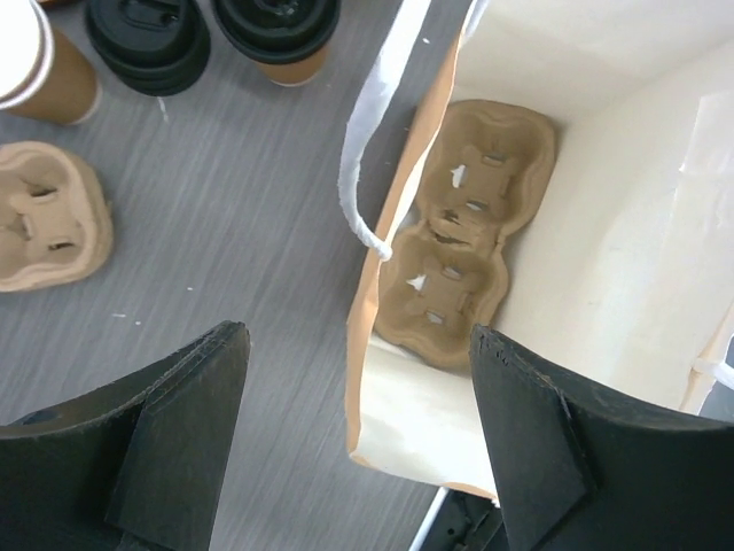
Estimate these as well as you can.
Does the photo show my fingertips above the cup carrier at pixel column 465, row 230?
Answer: no
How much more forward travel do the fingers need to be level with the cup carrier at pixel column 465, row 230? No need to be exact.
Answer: 18cm
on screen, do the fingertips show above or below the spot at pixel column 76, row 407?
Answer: above
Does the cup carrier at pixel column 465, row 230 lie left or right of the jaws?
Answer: right
